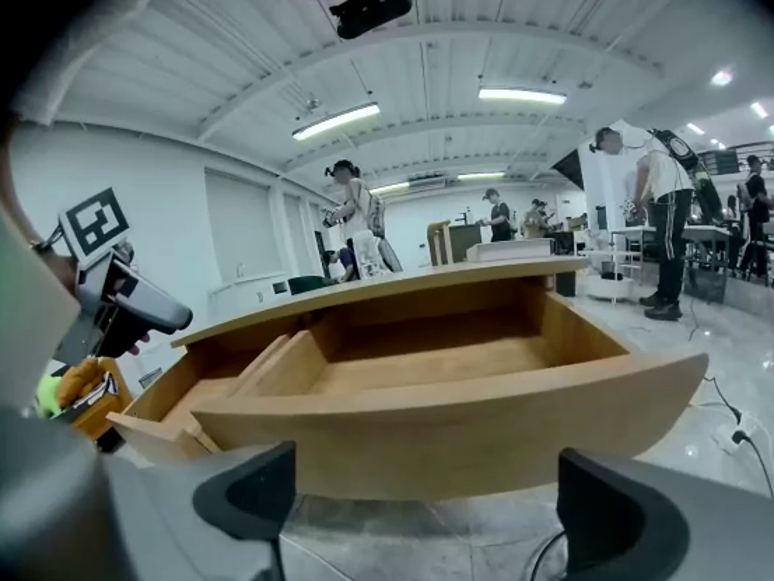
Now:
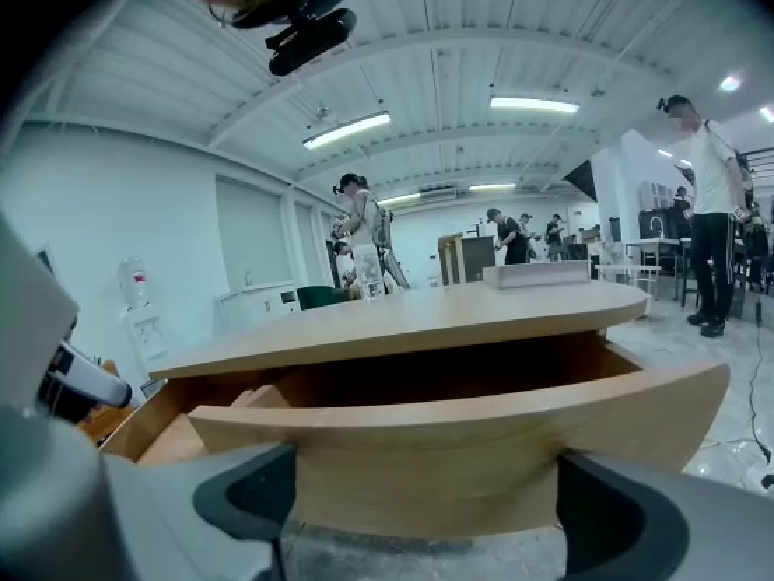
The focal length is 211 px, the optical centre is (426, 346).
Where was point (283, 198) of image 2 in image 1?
[272, 189]
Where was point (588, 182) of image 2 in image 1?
[576, 172]
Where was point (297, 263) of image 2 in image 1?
[287, 254]
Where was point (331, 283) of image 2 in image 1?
[321, 273]
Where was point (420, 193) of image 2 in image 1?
[409, 182]
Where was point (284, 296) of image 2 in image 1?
[277, 286]
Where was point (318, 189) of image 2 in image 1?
[306, 180]
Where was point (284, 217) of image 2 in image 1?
[273, 208]
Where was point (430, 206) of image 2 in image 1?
[418, 195]
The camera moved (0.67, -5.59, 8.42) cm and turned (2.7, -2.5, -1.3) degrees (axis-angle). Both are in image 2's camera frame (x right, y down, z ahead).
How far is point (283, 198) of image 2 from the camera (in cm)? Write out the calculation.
Match in image 1: (272, 189)
Lens distortion: too large to triangulate
Depth ≈ 300.8 cm
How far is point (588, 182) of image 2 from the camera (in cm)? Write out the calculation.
Match in image 1: (576, 172)
Lens distortion: too large to triangulate
Depth ≈ 356.1 cm
